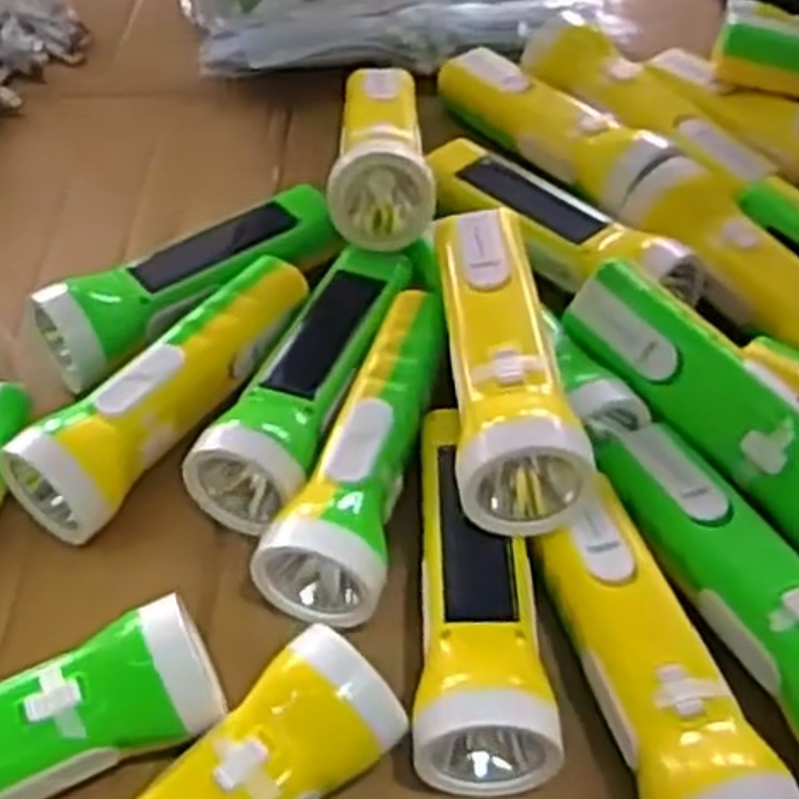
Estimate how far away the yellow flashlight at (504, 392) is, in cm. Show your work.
Endpoints: (500, 210), (531, 537)
True span ≈ 14.3 cm
Span in pixels = √((531 − 500)² + (537 − 210)²) = 328 px
Focal length ≈ 1110 px
Distance from the camera = focal length × true span ÷ span in pixels = 1110 × 14.3 ÷ 328 = 48.4 cm
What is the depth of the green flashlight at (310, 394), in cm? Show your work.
Endpoints: (409, 256), (209, 517)
True span ≈ 15.3 cm
Span in pixels = √((409 − 209)² + (517 − 256)²) = 329 px
Distance from the camera = focal length × true span ÷ span in pixels = 1110 × 15.3 ÷ 329 = 51.6 cm
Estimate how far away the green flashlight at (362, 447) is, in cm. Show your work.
Endpoints: (439, 298), (282, 612)
True span ≈ 15.4 cm
Span in pixels = √((439 − 282)² + (612 − 298)²) = 351 px
Distance from the camera = focal length × true span ÷ span in pixels = 1110 × 15.4 ÷ 351 = 48.7 cm
